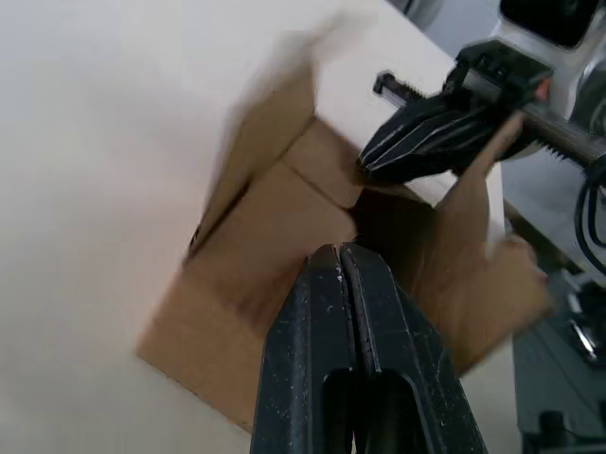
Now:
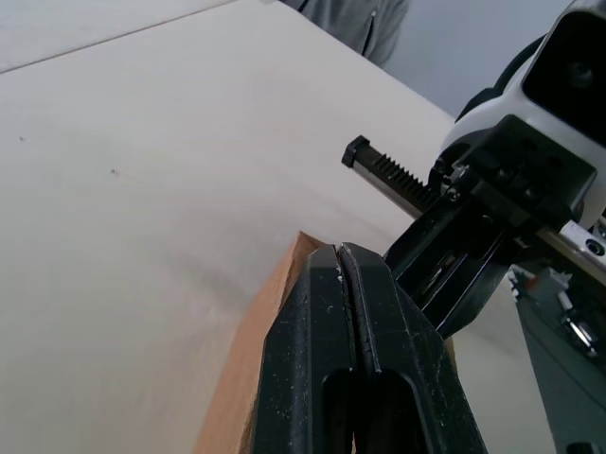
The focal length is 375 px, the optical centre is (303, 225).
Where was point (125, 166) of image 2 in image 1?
[161, 64]
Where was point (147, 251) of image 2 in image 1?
[172, 134]
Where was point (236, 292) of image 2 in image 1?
hidden
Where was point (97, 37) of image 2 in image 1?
out of view
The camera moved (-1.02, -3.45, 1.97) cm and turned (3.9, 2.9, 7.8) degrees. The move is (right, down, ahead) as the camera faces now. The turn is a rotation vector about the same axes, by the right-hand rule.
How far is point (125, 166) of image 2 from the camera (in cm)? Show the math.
Same point in image 1: (161, 64)
Lens distortion: small
With the camera's turn undone = (161, 64) rotated by (-3.9, -2.9, -7.8) degrees = (124, 112)
Disparity in y = 112 − 166 = -54 px
Pixels from centre = 112 − 225 = -113 px
Depth = (focal length × move down − pixels from centre × move ahead) ÷ disparity = (375 × (-3.45) − (-113) × 1.97) ÷ (-54) = (-1293.75 − (-222.61)) ÷ (-54) = -1071.14 ÷ (-54) = 19.8 cm
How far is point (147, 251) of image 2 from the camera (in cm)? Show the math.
Same point in image 1: (172, 134)
Lens distortion: small
With the camera's turn undone = (172, 134) rotated by (-3.9, -2.9, -7.8) degrees = (143, 179)
Disparity in y = 179 − 251 = -72 px
Pixels from centre = 179 − 225 = -46 px
Depth = (focal length × move down − pixels from centre × move ahead) ÷ disparity = (375 × (-3.45) − (-46) × 1.97) ÷ (-72) = (-1293.75 − (-90.62)) ÷ (-72) = -1203.13 ÷ (-72) = 16.7 cm
